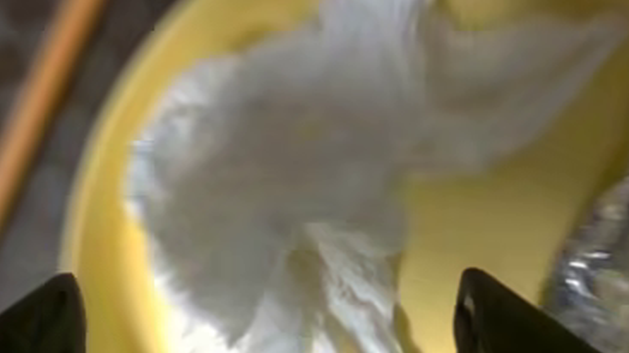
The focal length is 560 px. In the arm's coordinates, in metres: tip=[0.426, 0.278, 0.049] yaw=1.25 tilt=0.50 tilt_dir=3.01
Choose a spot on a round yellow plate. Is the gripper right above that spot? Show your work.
Round yellow plate: pixel (489, 239)
Spot straight below the gripper: (277, 265)
Gap right in the picture ≈ 0.052 m
Gap up in the picture ≈ 0.008 m
Picture right, in the arm's axes = (cos(yaw), sin(yaw)) = (cos(1.25), sin(1.25)) = (0.315, 0.949)
Picture up, in the arm's axes = (-sin(yaw), cos(yaw)) = (-0.949, 0.315)
Move = gap right · picture right + gap up · picture up = 0.052 · (0.315, 0.949) + 0.008 · (-0.949, 0.315) = (0.009, 0.052) m
Target = tip + move = (0.426, 0.278) + (0.009, 0.052) = (0.435, 0.330) m
Length of the move = √(0.009² + 0.052²) = 0.053 m
Lined up (within 0.02 m)? 0.053 ≥ 0.02, so no
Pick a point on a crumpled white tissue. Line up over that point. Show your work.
Crumpled white tissue: pixel (305, 155)
Spot straight below the gripper: (277, 265)
Gap right in the picture ≈ 0.008 m
Gap up in the picture ≈ 0.028 m
Picture right, in the arm's axes = (cos(yaw), sin(yaw)) = (cos(1.25), sin(1.25)) = (0.315, 0.949)
Picture up, in the arm's axes = (-sin(yaw), cos(yaw)) = (-0.949, 0.315)
Move = gap right · picture right + gap up · picture up = 0.008 · (0.315, 0.949) + 0.028 · (-0.949, 0.315) = (-0.024, 0.016) m
Target = tip + move = (0.426, 0.278) + (-0.024, 0.016) = (0.402, 0.294) m
Length of the move = √((-0.024)² + 0.016²) = 0.029 m
Lined up already (within 0.02 m)? 0.029 ≥ 0.02, so no
